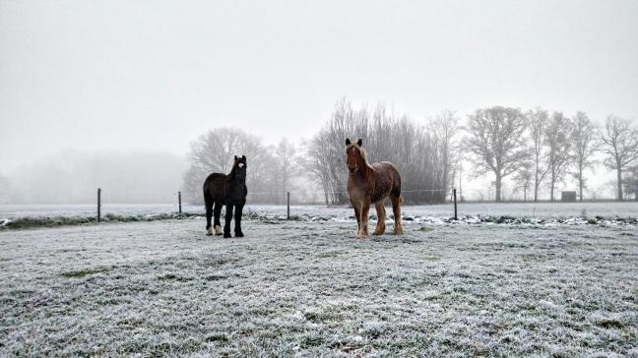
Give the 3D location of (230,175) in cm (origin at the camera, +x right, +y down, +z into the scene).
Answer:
(-193, -8, 770)

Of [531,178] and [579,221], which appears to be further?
[531,178]

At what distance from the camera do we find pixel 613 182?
33406 millimetres

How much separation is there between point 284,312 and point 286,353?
0.66 m

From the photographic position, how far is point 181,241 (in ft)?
22.7

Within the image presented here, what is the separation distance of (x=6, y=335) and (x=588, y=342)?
12.5 ft

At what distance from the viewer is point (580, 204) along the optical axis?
83.8 feet

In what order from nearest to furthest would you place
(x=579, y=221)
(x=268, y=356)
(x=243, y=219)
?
1. (x=268, y=356)
2. (x=579, y=221)
3. (x=243, y=219)

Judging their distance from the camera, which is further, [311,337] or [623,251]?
[623,251]

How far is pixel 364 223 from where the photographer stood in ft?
23.2

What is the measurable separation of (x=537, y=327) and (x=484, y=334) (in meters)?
0.43

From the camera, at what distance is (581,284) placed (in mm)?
3369

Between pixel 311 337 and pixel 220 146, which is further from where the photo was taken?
pixel 220 146

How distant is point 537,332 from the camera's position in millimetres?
2312

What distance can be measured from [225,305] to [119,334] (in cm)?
80

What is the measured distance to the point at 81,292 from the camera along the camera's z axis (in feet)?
10.8

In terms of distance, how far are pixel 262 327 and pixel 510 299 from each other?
2.08m

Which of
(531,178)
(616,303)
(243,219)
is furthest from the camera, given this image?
(531,178)

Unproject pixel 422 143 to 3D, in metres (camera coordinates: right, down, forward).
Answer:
(9.22, -3.19, 31.12)

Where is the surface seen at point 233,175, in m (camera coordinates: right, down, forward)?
(-1.86, -0.08, 7.65)

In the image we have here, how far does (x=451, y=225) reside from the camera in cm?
1011

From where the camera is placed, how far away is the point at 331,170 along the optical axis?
27.3 m

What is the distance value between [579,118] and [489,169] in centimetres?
1000
